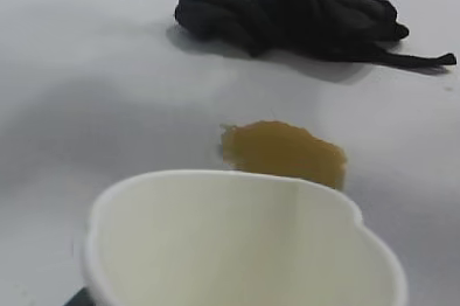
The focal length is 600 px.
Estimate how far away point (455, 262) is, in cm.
21.6
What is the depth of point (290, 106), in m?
0.280
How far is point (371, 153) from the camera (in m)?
0.261
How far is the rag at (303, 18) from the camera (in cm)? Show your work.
True size ≈ 11.7 cm
Opposite edges: (175, 7), (405, 27)
Size in pixels = √((405 − 175)² + (27 − 7)²) = 231 px
Depth = focal length × true size ÷ size in pixels = 600 × 11.7 ÷ 231 = 30.4 cm
